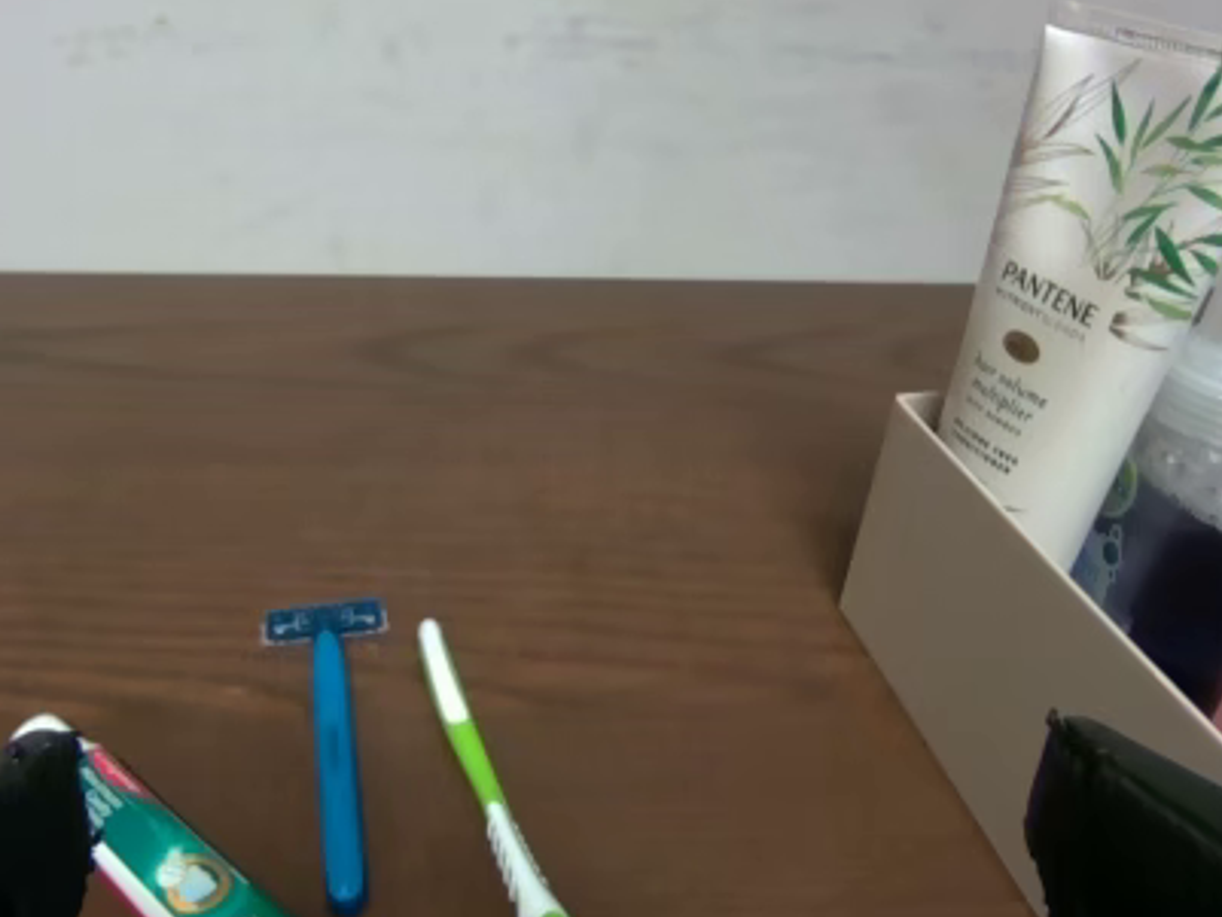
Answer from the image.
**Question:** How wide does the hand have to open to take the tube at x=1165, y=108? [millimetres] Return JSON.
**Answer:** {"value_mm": 56}

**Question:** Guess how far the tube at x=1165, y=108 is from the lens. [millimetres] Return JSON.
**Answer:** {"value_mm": 234}

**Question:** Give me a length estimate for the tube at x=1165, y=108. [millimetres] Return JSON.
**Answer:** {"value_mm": 124}

